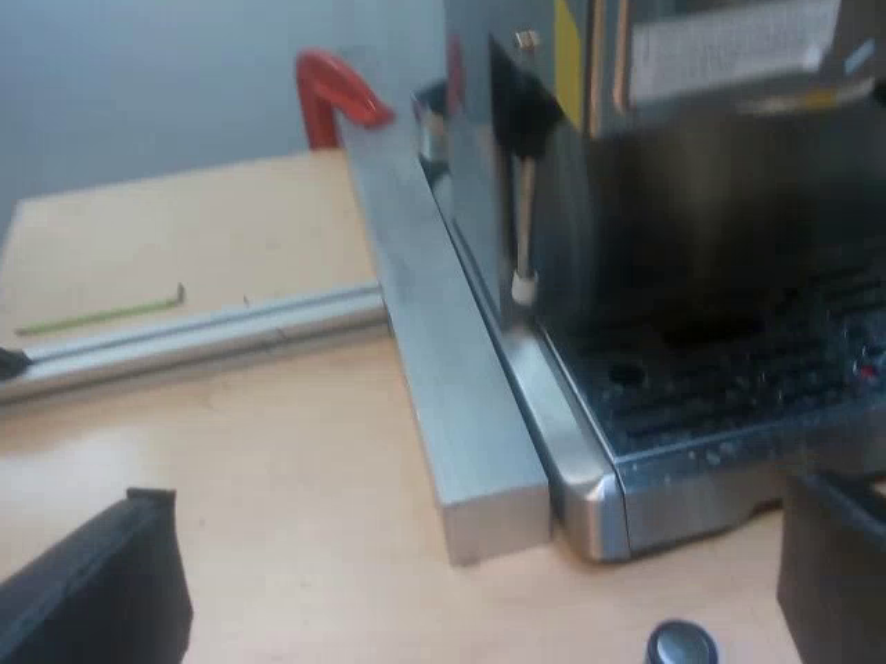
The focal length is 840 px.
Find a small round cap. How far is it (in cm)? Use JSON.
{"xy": [681, 643], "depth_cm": 30.2}
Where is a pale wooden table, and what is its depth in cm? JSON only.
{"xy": [277, 455], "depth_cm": 47.8}
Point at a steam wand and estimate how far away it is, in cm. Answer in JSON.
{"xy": [526, 222], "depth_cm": 41.4}
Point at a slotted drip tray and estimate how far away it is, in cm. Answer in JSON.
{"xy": [748, 386], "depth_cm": 41.4}
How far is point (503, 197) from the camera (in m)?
0.410
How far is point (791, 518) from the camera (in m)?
0.115
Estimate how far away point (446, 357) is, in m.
0.454
